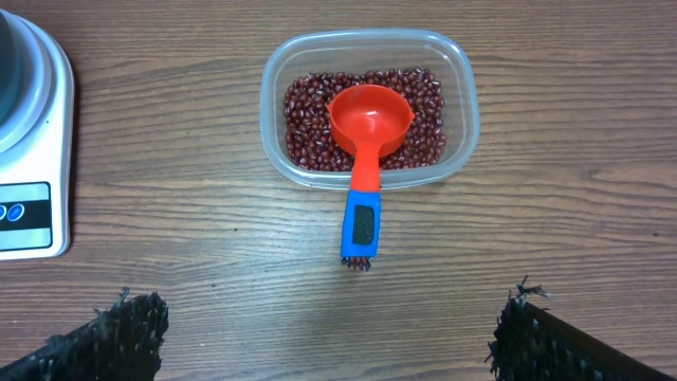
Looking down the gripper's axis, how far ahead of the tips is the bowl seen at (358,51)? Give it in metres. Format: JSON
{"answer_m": 0.218}
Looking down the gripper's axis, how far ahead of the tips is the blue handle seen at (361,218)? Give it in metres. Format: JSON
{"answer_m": 0.119}
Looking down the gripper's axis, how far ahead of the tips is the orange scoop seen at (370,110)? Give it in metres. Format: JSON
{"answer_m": 0.224}
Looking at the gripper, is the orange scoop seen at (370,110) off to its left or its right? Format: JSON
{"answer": "right"}
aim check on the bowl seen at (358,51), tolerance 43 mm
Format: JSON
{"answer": false}
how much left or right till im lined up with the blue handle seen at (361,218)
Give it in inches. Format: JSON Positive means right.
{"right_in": 0.6}
